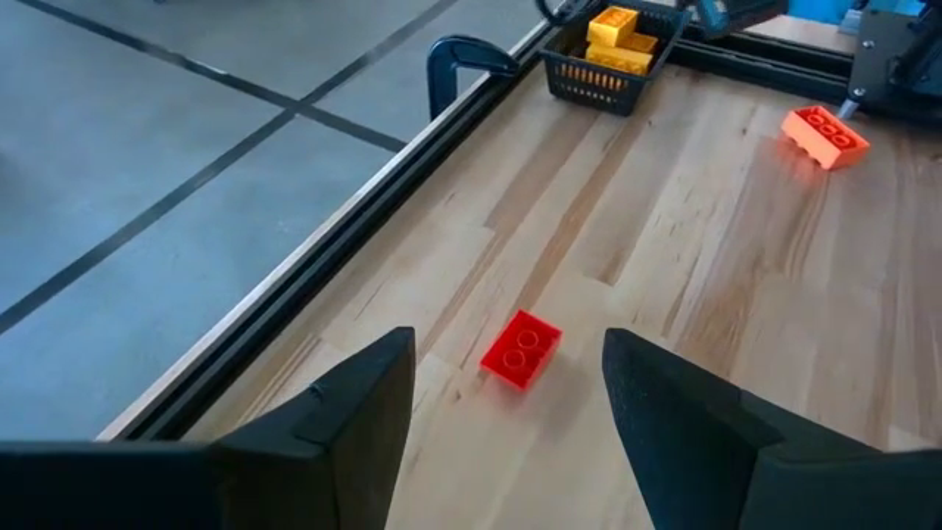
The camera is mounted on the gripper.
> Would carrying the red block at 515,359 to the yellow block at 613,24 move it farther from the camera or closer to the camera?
farther
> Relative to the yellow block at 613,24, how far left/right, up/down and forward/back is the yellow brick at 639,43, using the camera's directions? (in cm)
3.5 centimeters to the right, 1.1 centimeters down and 2.0 centimeters forward
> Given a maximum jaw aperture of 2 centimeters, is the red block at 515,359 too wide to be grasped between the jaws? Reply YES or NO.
YES
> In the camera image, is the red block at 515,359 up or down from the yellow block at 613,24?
down
